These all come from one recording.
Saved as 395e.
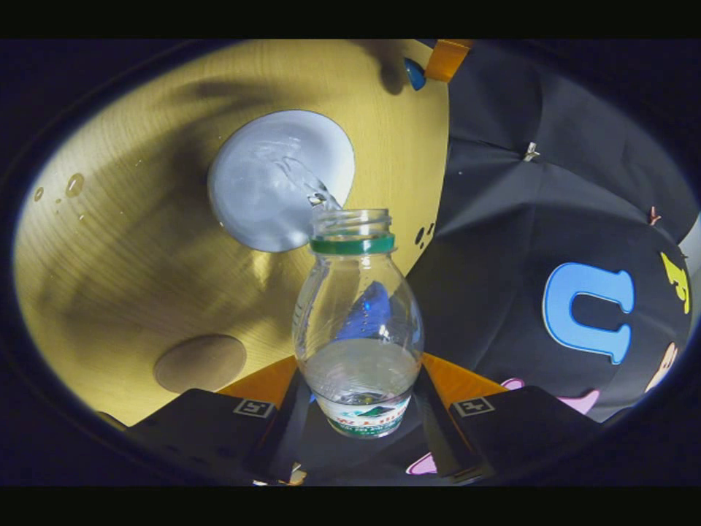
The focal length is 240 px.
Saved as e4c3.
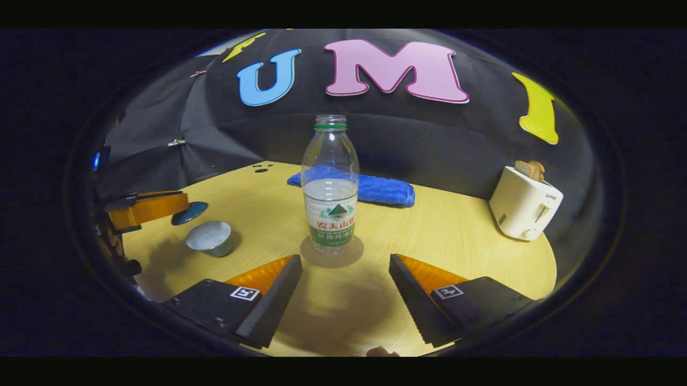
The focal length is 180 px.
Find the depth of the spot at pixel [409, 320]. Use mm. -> 133 mm
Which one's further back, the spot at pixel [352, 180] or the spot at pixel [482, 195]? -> the spot at pixel [482, 195]
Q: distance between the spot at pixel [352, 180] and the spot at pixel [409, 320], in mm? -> 193 mm
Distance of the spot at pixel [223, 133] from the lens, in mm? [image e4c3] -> 553 mm
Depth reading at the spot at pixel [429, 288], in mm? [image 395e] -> 608 mm
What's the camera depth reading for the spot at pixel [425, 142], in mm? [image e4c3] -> 423 mm
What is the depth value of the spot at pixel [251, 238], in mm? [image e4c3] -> 267 mm
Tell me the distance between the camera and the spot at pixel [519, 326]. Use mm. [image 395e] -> 416 mm
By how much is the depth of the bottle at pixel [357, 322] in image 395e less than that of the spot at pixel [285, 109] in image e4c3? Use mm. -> 414 mm
